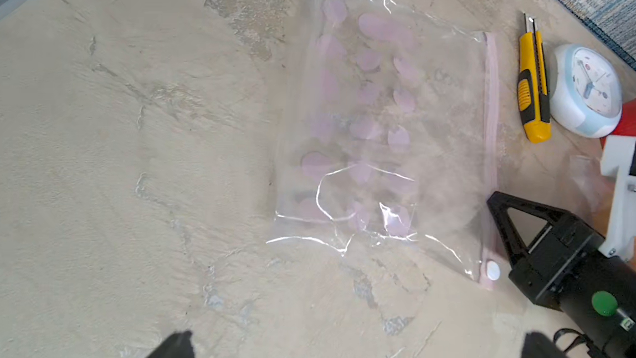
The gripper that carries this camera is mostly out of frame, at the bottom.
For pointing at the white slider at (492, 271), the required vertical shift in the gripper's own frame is down.
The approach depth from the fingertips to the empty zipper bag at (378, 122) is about 26.2 cm.
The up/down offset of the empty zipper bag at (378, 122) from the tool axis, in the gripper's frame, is 5.3 cm down.
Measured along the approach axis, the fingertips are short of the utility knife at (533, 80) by 35.2 cm.
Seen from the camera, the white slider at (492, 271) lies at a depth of 35.0 cm.
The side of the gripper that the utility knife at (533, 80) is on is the right.
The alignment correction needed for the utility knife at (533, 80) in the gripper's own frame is 20.5 cm right and 4.4 cm down.
